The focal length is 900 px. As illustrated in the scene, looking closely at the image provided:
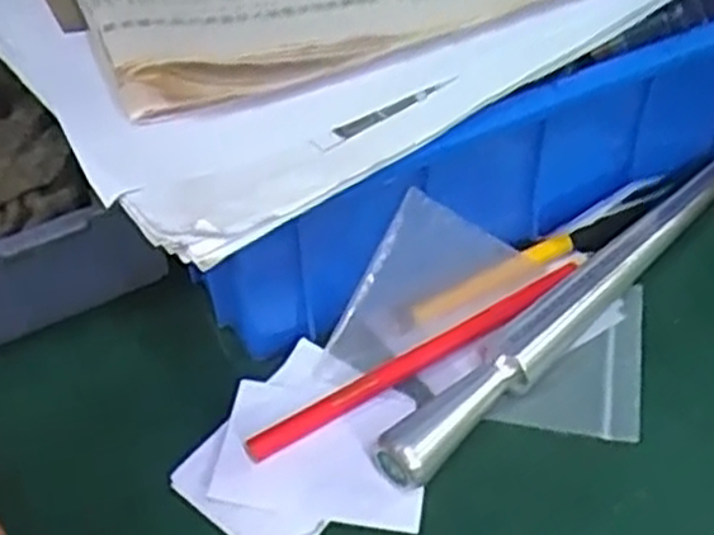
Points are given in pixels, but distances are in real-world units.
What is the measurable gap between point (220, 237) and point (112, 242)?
10.0 centimetres

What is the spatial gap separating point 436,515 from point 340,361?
7.1 centimetres

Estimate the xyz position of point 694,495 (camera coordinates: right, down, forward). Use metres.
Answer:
(0.116, 0.079, 0.310)

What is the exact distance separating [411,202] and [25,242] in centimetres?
14.8

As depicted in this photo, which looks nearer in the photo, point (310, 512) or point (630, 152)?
point (310, 512)

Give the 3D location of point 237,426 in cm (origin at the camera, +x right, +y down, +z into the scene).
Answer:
(-4.4, 5.9, 33.3)

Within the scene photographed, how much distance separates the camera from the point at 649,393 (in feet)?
1.115

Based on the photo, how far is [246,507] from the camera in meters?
0.312

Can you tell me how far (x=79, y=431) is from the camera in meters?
0.347

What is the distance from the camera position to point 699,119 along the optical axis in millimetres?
399

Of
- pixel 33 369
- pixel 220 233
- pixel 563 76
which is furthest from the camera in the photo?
pixel 33 369

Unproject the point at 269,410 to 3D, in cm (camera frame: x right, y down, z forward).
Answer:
(-3.3, 5.3, 33.7)

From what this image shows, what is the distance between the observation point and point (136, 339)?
1.241ft

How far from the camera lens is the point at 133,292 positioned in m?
0.394

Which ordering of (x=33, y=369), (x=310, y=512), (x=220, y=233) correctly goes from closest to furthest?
1. (x=220, y=233)
2. (x=310, y=512)
3. (x=33, y=369)

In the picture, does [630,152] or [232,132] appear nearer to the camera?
[232,132]

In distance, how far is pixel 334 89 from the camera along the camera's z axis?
13.34 inches

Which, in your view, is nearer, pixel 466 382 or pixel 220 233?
pixel 220 233

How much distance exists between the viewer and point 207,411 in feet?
1.117

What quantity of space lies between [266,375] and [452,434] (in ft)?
0.255

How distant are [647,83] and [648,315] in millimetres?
94

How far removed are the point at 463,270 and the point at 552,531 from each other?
4.61 inches

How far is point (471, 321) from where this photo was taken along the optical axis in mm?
362
